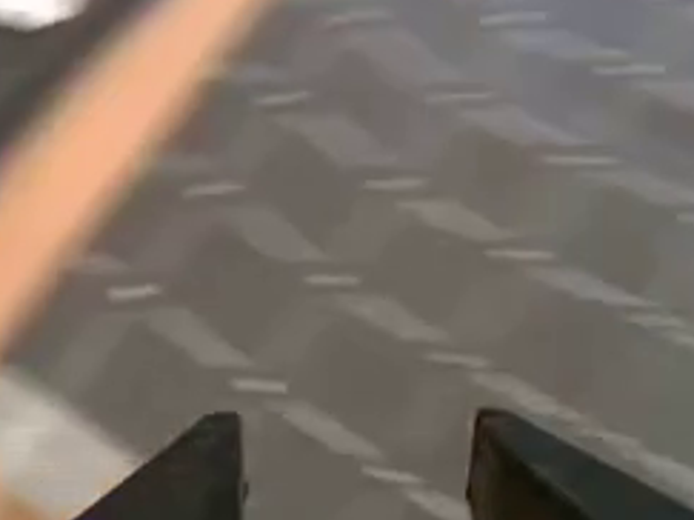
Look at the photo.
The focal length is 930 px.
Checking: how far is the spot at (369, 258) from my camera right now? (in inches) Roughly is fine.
9
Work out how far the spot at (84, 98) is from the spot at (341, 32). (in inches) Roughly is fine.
3
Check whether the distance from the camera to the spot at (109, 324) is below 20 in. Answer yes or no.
yes
